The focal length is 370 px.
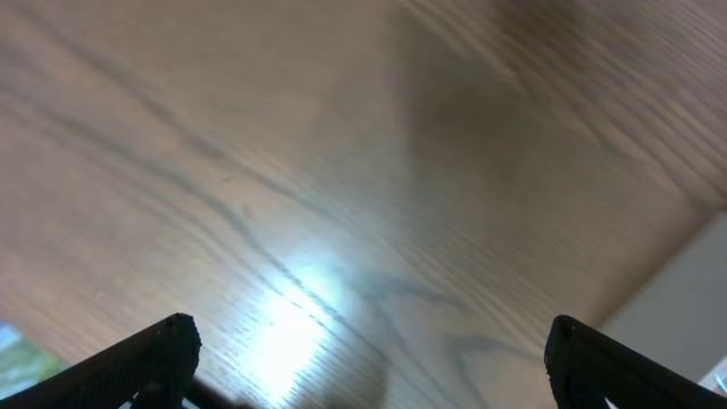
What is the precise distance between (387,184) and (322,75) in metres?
0.112

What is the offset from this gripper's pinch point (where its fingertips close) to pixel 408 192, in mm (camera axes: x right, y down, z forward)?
(38, -44, 230)

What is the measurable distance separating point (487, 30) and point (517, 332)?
0.265 m

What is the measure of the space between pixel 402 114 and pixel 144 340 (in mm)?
279

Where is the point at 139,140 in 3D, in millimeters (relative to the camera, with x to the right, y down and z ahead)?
(-209, -59, 337)

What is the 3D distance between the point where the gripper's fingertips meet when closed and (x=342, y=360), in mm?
263

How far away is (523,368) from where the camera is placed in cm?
32.5

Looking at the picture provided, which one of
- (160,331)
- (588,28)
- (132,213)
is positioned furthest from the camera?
(132,213)

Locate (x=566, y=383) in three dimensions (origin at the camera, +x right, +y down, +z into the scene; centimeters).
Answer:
(4.7, 4.2, 8.5)

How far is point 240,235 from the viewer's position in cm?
33.5

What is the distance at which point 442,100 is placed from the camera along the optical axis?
0.320 m

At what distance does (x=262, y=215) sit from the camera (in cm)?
33.3

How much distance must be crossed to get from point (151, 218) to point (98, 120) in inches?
4.07

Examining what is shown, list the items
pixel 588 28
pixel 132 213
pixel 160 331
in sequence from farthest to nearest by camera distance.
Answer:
pixel 132 213 > pixel 588 28 > pixel 160 331

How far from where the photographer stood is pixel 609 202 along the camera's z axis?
0.315 metres

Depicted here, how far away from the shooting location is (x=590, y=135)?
314 millimetres

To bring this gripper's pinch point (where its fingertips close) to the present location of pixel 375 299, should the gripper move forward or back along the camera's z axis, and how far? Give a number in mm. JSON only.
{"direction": "forward", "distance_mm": 235}

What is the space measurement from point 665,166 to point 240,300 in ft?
1.281

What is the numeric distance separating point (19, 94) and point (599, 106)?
0.524 metres

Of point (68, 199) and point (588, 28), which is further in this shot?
point (68, 199)

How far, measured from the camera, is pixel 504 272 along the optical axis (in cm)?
32.3

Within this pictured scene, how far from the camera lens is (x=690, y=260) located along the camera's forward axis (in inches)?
12.33

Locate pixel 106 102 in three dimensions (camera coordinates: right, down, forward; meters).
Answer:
(-0.240, -0.094, 0.337)

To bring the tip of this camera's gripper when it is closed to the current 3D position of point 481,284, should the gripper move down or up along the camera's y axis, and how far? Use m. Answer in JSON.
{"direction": "down", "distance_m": 0.036}

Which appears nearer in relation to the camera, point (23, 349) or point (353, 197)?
point (353, 197)

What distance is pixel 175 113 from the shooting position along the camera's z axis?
0.334 meters
